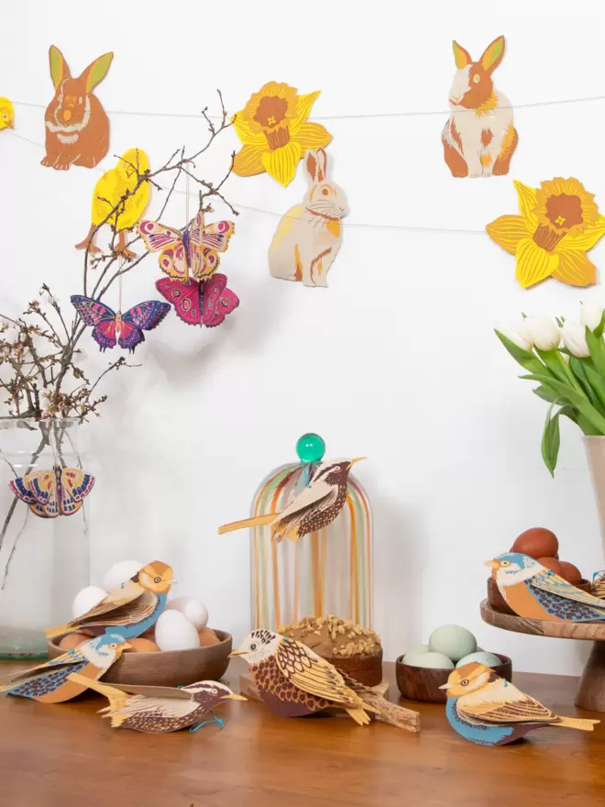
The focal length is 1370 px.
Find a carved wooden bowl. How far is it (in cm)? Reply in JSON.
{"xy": [167, 665], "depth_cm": 132.9}
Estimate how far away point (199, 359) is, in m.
1.62
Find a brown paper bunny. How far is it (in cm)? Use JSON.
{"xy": [76, 115], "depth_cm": 167.8}
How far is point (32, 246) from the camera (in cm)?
169.6
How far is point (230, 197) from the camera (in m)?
1.62
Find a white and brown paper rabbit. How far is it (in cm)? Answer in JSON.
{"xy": [478, 117], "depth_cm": 151.9}
